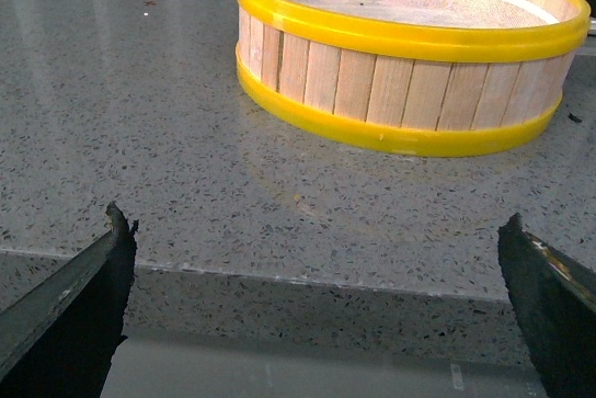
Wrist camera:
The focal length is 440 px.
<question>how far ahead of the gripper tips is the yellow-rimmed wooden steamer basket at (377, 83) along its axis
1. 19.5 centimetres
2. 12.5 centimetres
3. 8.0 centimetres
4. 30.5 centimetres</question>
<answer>2</answer>
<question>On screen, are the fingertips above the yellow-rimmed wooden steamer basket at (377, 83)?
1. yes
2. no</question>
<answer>2</answer>
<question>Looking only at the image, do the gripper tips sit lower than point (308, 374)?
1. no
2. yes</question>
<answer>1</answer>
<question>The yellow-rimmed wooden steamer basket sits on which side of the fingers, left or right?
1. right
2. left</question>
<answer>1</answer>
